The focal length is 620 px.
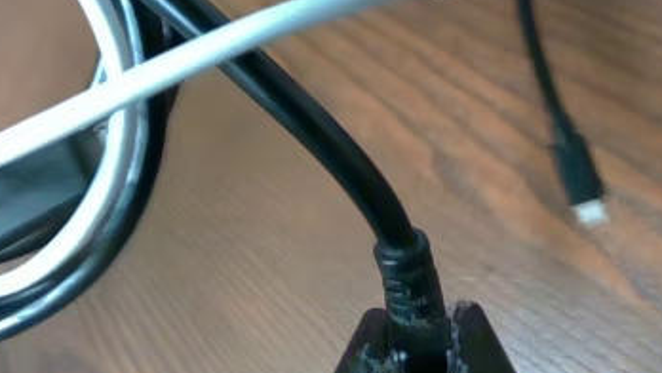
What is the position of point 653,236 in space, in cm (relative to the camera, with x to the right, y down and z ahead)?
(10.8, 1.7, 19.6)

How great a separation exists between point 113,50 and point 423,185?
173 millimetres

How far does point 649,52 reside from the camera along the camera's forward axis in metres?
0.209

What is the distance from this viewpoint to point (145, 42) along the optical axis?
0.333 feet

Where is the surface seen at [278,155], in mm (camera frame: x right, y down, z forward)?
(-25, -16, 315)

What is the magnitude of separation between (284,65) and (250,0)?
0.058 m

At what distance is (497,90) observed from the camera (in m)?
0.244

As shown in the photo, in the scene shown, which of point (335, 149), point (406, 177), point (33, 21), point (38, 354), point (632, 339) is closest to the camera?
point (335, 149)

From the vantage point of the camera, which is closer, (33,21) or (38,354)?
(38,354)

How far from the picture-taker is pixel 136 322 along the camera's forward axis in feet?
1.159

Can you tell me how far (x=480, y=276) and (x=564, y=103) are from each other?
73 mm

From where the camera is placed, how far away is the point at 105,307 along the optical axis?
1.225ft

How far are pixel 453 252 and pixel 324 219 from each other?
0.225ft

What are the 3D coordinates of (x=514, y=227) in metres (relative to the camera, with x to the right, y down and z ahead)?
(0.069, 0.015, 0.227)

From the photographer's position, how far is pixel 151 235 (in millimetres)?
363

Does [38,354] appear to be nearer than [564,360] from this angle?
No

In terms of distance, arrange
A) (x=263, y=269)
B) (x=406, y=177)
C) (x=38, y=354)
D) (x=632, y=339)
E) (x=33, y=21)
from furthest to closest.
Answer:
1. (x=33, y=21)
2. (x=38, y=354)
3. (x=263, y=269)
4. (x=406, y=177)
5. (x=632, y=339)

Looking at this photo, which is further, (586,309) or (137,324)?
(137,324)

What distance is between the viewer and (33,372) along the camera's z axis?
0.402 meters

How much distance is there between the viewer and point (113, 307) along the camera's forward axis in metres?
0.368

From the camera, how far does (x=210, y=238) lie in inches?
13.05

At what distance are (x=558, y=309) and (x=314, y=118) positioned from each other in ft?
0.514

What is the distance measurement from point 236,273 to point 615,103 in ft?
0.635
